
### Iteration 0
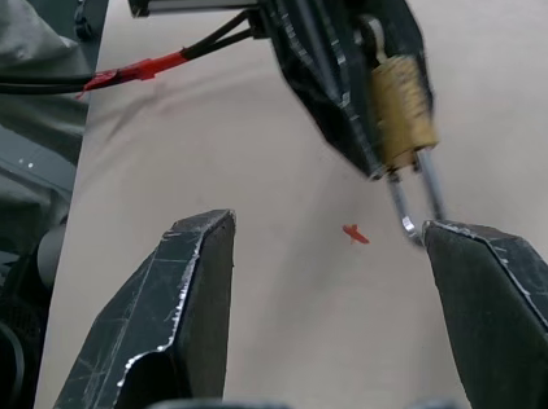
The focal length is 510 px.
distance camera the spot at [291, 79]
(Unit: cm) The camera is 13.5 centimeters from the spot at [291, 79].
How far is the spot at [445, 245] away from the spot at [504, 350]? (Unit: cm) Around 3.5 centimeters, point to point.
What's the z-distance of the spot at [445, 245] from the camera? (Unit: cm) Its depth is about 10.2 centimeters.

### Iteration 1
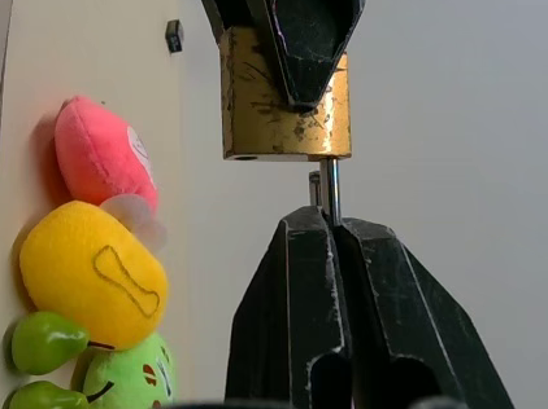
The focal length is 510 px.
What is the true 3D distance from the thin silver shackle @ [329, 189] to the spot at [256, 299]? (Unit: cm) It comes to 3.6 centimeters.
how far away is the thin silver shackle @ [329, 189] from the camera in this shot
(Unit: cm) 9.9 centimeters or so.
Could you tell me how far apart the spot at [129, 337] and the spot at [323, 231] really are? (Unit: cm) It comes to 24.3 centimeters.
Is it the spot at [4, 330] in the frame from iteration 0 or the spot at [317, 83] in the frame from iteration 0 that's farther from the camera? That would be the spot at [4, 330] in the frame from iteration 0.
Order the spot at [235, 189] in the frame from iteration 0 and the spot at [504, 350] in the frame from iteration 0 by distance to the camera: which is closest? That would be the spot at [504, 350] in the frame from iteration 0.
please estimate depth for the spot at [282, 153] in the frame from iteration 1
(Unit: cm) It's roughly 9.6 centimeters from the lens.
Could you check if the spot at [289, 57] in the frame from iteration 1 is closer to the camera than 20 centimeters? yes
